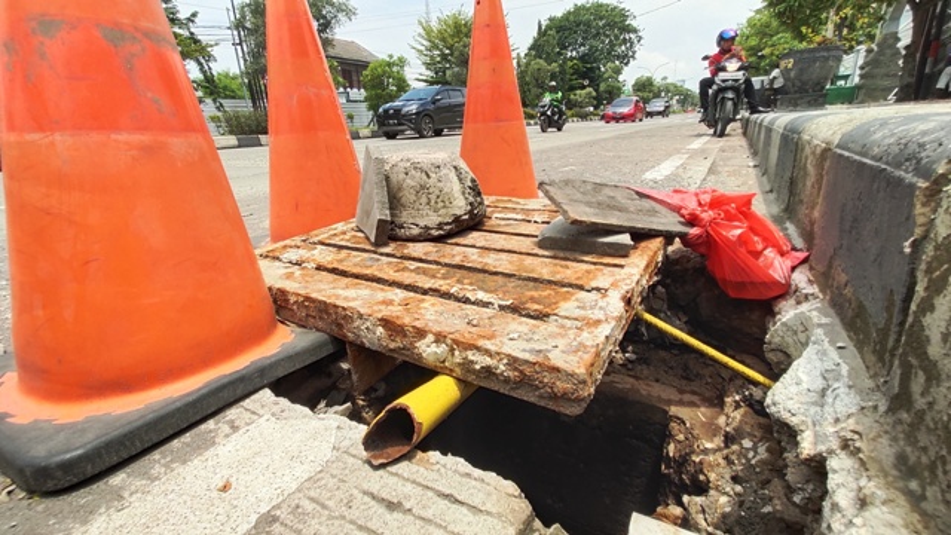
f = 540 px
Tell me if the red plastic bag at x=733, y=241 is farther away than the point at x=247, y=393.
yes
I need to know if the point at x=272, y=430 is closer than 200 cm to the camera.
yes
What's the range from the camera to the point at x=286, y=94 in centimeters?
around 132.4 cm
Tell me which of the point at x=79, y=33 and the yellow plastic pipe at x=706, y=349 sits nearer to the lens.
the point at x=79, y=33
